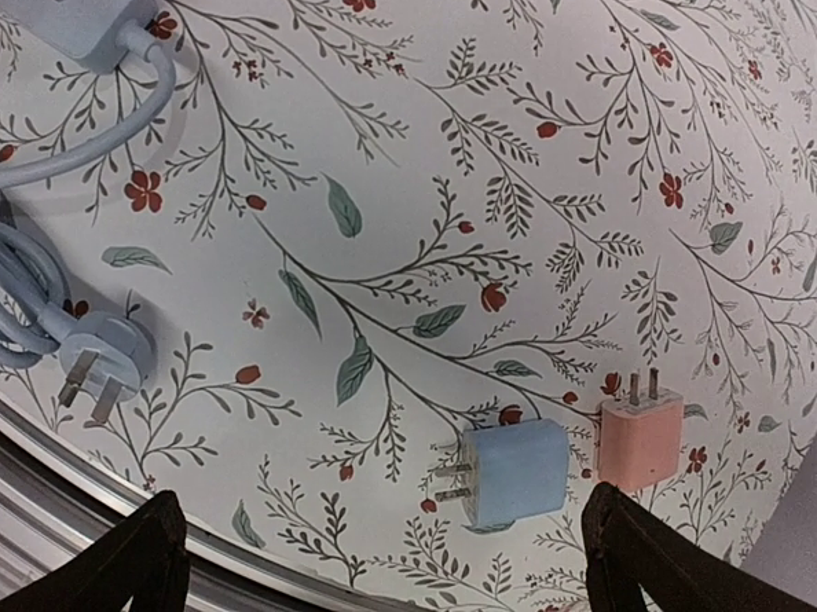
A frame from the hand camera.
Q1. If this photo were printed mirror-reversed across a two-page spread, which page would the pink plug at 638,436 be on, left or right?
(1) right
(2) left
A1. 2

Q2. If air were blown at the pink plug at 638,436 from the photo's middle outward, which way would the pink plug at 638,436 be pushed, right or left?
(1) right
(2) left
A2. 1

